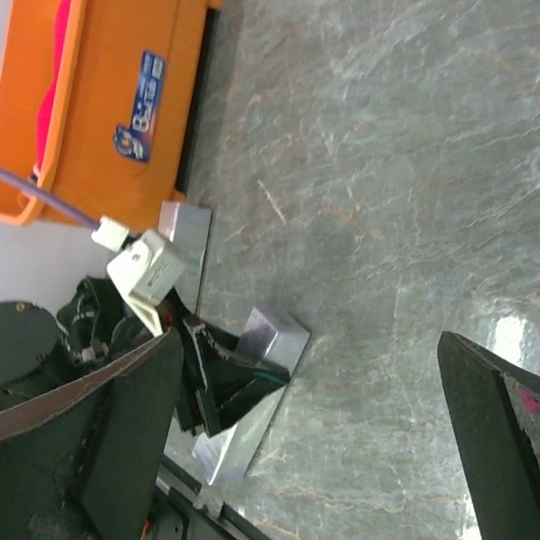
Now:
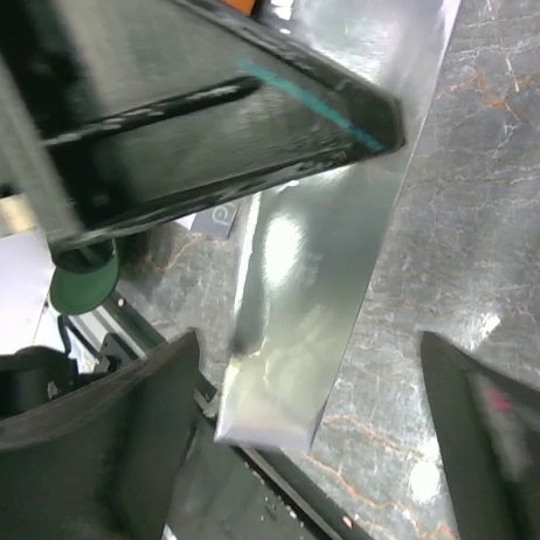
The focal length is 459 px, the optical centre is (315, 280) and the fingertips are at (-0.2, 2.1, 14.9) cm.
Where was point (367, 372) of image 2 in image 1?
[302, 444]
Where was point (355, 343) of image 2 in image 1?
[290, 421]
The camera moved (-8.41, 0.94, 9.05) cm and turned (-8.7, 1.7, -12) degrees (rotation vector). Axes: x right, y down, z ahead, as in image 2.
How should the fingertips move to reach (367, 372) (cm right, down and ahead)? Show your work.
Match in image 1: (302, 444)
Lens distortion: small
With the camera's turn undone = (302, 444) rotated by (8.7, -1.7, 12) degrees = (264, 362)
Parallax in x = 264 - 367 = -103 px
Pixels from centre = 264 - 315 = -51 px
Depth = (focal length * move right - pixels from centre * move ahead) / parallax = (459 * (-8.41) - (-51) * 9.05) / (-103) = (-3860.19 - (-461.55)) / (-103) = -3398.64 / (-103) = 33.0 cm
Right of the camera = (x - centre x) * depth / focal length = (367 - 315) * 33.0 / 459 = 3.7 cm
Down from the camera = (y - centre y) * depth / focal length = (372 - 280) * 33.0 / 459 = 6.6 cm
From the fingertips = (right, down, depth) - fingertips = (3.7, 6.6, 33.0) - (-0.2, 2.1, 14.9) = (3.9, 4.5, 18.1) cm
Between the fingers? no
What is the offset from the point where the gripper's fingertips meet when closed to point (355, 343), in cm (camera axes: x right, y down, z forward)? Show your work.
Match in image 1: (290, 421)
Lens distortion: small
With the camera's turn undone = (290, 421) rotated by (8.7, -1.7, 12) degrees = (257, 339)
Parallax in x = 257 - 355 = -98 px
Pixels from centre = 257 - 315 = -58 px
Depth = (focal length * move right - pixels from centre * move ahead) / parallax = (459 * (-8.41) - (-58) * 9.05) / (-98) = (-3860.19 - (-524.9)) / (-98) = -3335.29 / (-98) = 34.0 cm
Right of the camera = (x - centre x) * depth / focal length = (355 - 315) * 34.0 / 459 = 3.0 cm
Down from the camera = (y - centre y) * depth / focal length = (343 - 280) * 34.0 / 459 = 4.7 cm
From the fingertips = (right, down, depth) - fingertips = (3.0, 4.7, 34.0) - (-0.2, 2.1, 14.9) = (3.2, 2.6, 19.1) cm
Between the fingers? no
